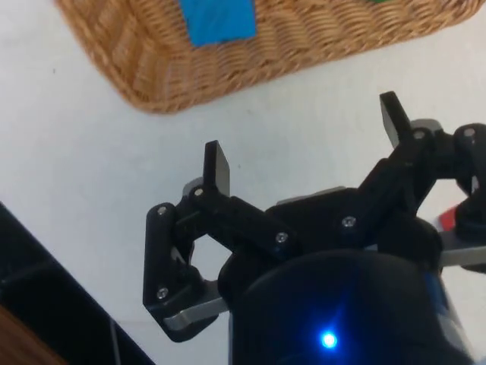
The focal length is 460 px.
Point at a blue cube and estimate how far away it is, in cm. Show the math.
Location: (219, 20)
Edge pixels: (186, 23), (254, 23)
Span in the image = 254 - 186 = 68 px
Physical span ≈ 4.9 cm
Distance from the camera = focal length × physical span / span in the image = 460 × 4.9 / 68 = 33.1 cm
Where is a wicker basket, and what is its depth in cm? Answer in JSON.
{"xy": [152, 72], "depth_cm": 39.9}
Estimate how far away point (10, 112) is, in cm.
47.3
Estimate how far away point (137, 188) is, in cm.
53.2
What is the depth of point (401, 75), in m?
0.428
